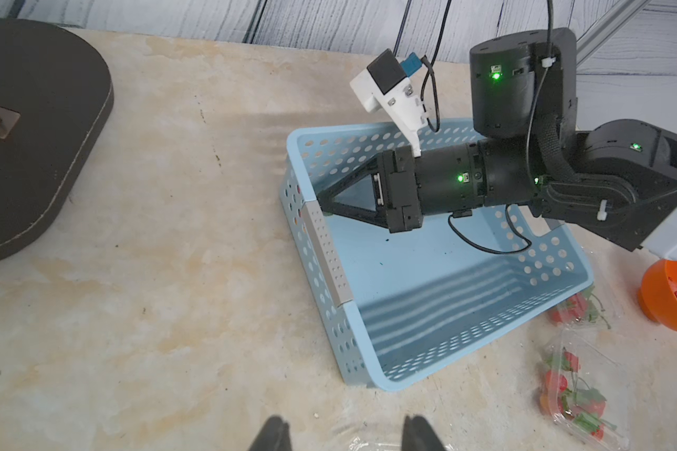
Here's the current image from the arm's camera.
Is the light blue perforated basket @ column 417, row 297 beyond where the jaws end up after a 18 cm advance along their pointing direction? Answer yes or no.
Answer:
yes
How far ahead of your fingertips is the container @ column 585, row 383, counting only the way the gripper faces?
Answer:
8.6 in
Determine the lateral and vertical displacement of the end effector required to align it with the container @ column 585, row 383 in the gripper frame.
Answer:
right by 11.4 in / down by 9.8 in
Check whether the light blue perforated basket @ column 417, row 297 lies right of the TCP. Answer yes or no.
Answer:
yes
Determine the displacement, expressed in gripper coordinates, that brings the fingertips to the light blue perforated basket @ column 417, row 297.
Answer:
right by 3.5 in / down by 5.8 in / forward by 9.2 in
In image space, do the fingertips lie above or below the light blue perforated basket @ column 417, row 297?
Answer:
below
